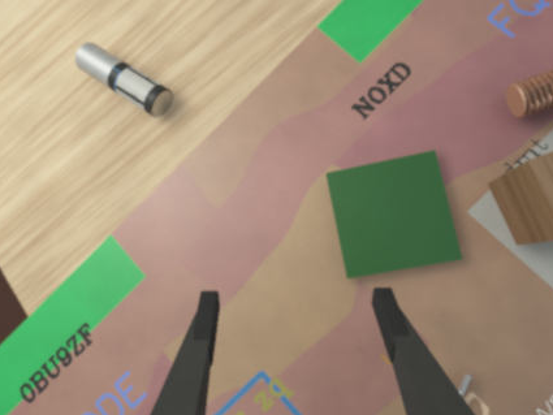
In camera coordinates, the block seen at x=547, y=195 has a depth of 19.5 centimeters.
The real-world distance between the block seen at x=547, y=195 and the battery seen at x=124, y=80 is approximately 24.7 centimeters.
Relative to the camera, the tile seen at x=393, y=215 sits at a depth of 25.2 centimeters.
The camera is separated from the battery seen at x=124, y=80 by 27.6 centimeters.
The camera depth at point x=543, y=405 is 23.3 centimeters.
